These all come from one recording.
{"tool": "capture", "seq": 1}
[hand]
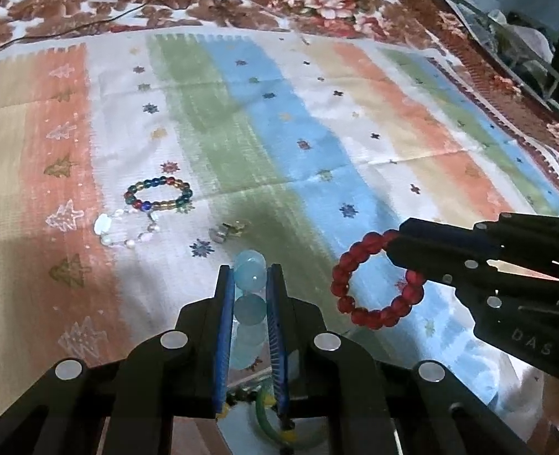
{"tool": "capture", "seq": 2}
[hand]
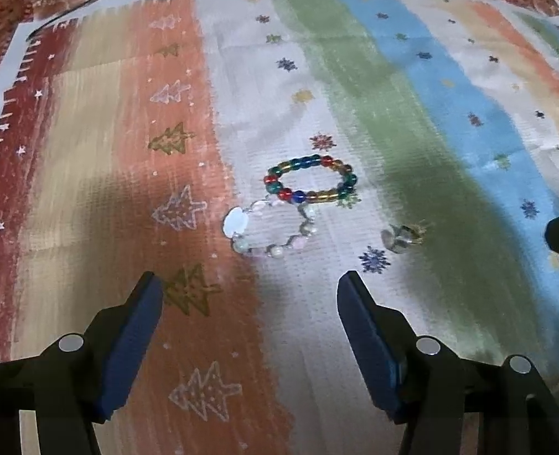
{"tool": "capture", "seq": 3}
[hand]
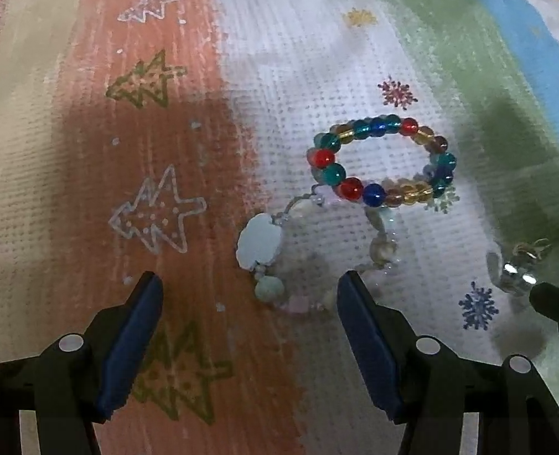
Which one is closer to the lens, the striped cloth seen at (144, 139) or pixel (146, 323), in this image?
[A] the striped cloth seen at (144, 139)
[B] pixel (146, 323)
[B] pixel (146, 323)
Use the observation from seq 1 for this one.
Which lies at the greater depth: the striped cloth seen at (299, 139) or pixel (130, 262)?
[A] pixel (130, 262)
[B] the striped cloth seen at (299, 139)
[B] the striped cloth seen at (299, 139)
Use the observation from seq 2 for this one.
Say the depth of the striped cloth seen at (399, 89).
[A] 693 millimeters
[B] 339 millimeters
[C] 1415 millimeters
[B] 339 millimeters
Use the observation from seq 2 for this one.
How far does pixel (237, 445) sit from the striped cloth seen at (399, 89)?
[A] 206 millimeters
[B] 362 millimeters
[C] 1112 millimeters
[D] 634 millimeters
[B] 362 millimeters
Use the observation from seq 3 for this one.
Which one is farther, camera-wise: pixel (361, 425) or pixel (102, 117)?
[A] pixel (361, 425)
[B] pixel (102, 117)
[B] pixel (102, 117)
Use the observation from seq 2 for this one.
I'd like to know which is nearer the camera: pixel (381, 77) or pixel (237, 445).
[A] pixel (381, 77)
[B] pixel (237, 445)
[B] pixel (237, 445)
